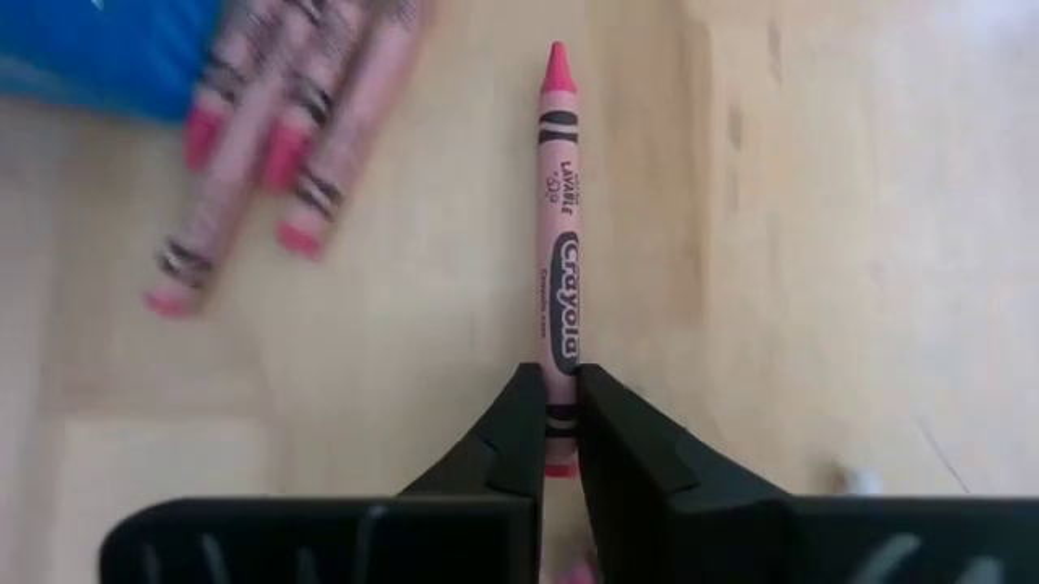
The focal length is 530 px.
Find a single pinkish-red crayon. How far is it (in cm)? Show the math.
Pixel: (559, 244)
Opposite edges: (559, 42), (559, 477)
Span in the image = 477 − 42 = 435 px
Real span ≈ 9.2 cm
Distance = focal length × real span / span in the image = 530 × 9.2 / 435 = 11.2 cm
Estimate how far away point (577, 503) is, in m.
0.107
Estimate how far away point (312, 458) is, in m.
0.106
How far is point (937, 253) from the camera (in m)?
0.117
